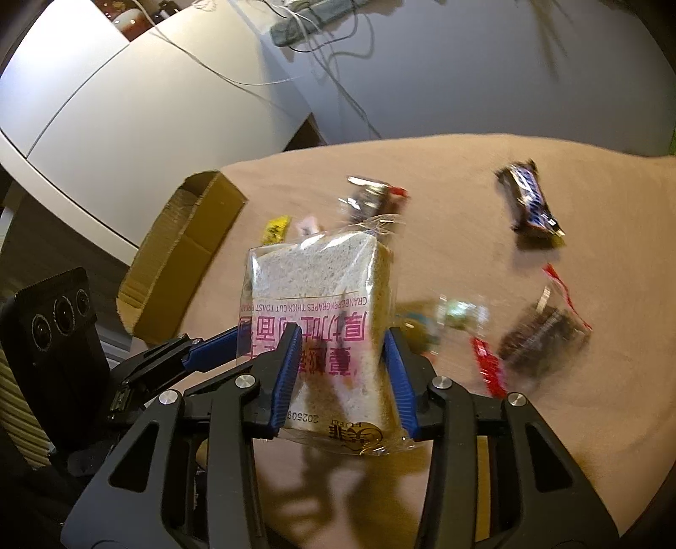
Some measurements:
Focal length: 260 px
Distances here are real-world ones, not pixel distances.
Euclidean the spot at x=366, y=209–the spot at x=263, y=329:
12 cm
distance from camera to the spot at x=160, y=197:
42 cm
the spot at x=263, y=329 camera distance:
13 cm
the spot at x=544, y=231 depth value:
14 cm
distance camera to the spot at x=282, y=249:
15 cm
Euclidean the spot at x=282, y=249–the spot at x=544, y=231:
18 cm
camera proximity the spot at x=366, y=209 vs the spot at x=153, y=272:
The spot at x=366, y=209
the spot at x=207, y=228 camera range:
31 cm
